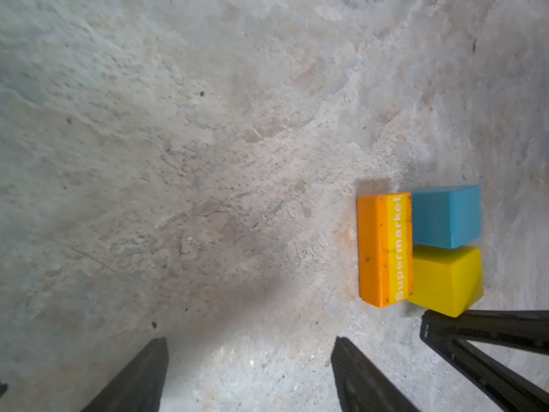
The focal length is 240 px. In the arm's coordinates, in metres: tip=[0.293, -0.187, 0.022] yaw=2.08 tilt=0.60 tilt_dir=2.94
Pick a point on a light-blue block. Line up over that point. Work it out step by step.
Light-blue block: at (445, 208)
Going straight down, the gripper lands at: (232, 330)
Gap right in the image ≈ 0.113 m
Gap up in the image ≈ 0.053 m
Image right, in the arm's axes = (cos(yaw), sin(yaw)) = (cos(2.08), sin(2.08)) = (-0.487, 0.873)
Image up, in the arm's axes = (-sin(yaw), cos(yaw)) = (-0.873, -0.487)
Move = gap right · image right + gap up · image up = 0.113 · (-0.487, 0.873) + 0.053 · (-0.873, -0.487) = (-0.101, 0.073) m
Goal = tip + move = (0.293, -0.187) + (-0.101, 0.073) = (0.192, -0.114) m
Distance to move = √((-0.101)² + 0.073²) = 0.125 m
Lined up already (within 0.02 m)? 0.125 ≥ 0.02, so no
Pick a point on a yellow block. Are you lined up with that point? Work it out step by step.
Yellow block: at (448, 270)
Going straight down, the gripper lands at: (232, 330)
Gap right in the image ≈ 0.116 m
Gap up in the image ≈ 0.020 m
Image right, in the arm's axes = (cos(yaw), sin(yaw)) = (cos(2.08), sin(2.08)) = (-0.487, 0.873)
Image up, in the arm's axes = (-sin(yaw), cos(yaw)) = (-0.873, -0.487)
Move = gap right · image right + gap up · image up = 0.116 · (-0.487, 0.873) + 0.020 · (-0.873, -0.487) = (-0.074, 0.092) m
Goal = tip + move = (0.293, -0.187) + (-0.074, 0.092) = (0.219, -0.095) m
Distance to move = √((-0.074)² + 0.092²) = 0.118 m
Lined up (within 0.02 m)? 0.118 ≥ 0.02, so no
